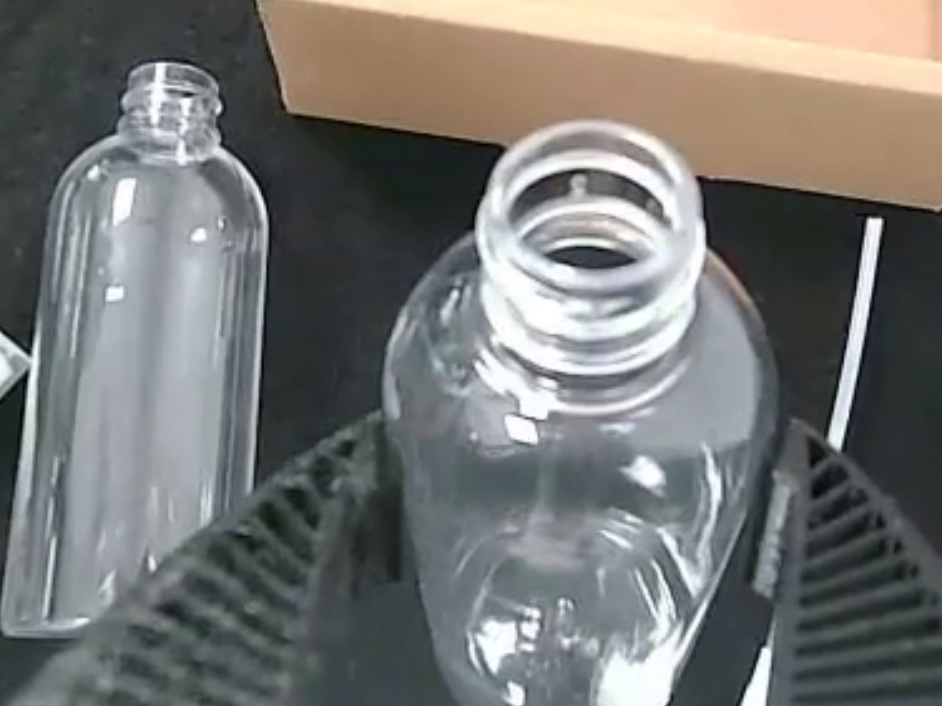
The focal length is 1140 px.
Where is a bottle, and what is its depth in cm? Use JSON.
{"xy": [584, 373], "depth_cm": 11.0}
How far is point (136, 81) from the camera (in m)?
0.233
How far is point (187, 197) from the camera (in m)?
0.219
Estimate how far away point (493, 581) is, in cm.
13.1
